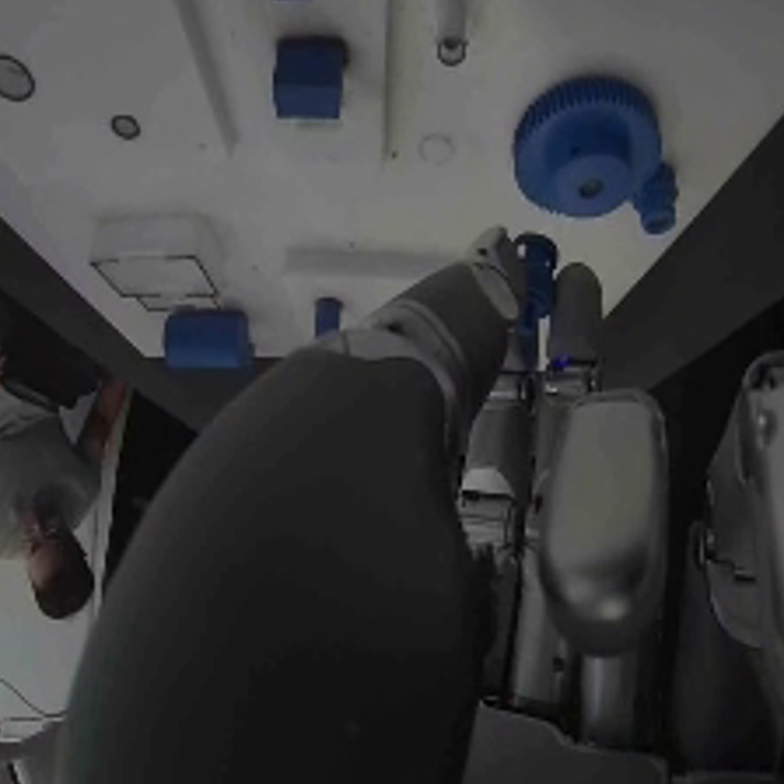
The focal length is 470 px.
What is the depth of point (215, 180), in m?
0.201
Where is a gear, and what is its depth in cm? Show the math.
Pixel: (586, 148)
Opposite edges: (588, 78), (588, 215)
Apparent span = 215 - 78 = 137 px
True span ≈ 4.7 cm
Distance = focal length · true span / apparent span = 470 · 4.7 / 137 = 16.1 cm
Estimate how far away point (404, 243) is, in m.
0.251
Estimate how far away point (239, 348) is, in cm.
31.5
